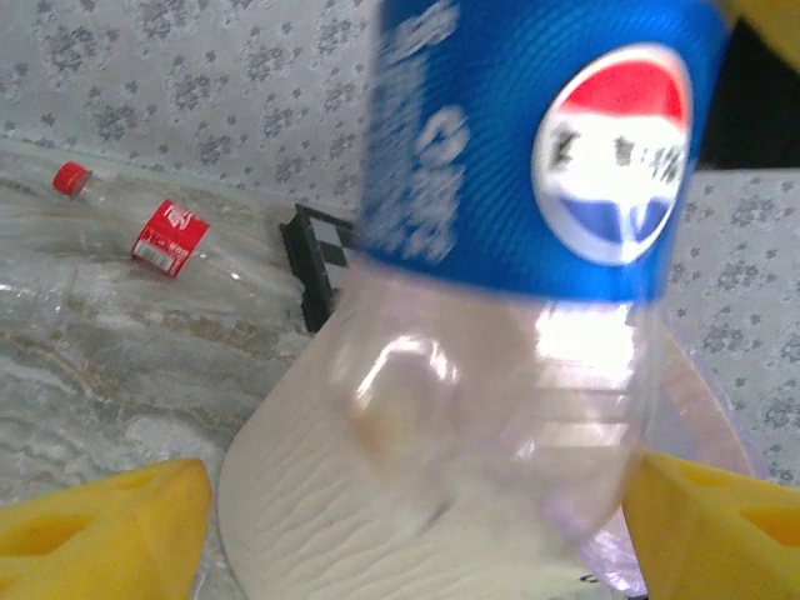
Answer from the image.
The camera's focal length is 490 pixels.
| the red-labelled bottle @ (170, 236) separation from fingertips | 42.7 cm |
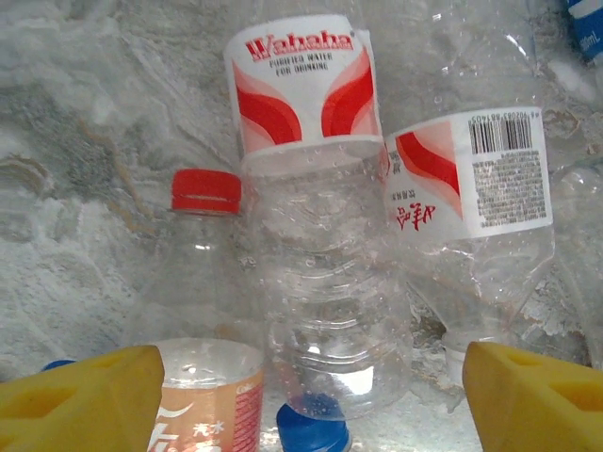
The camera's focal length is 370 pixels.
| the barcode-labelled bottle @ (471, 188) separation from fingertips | 9.4 cm |
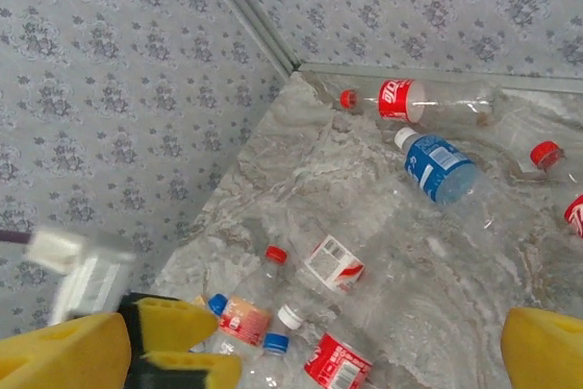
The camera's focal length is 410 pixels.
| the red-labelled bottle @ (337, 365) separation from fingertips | 36.3 cm |
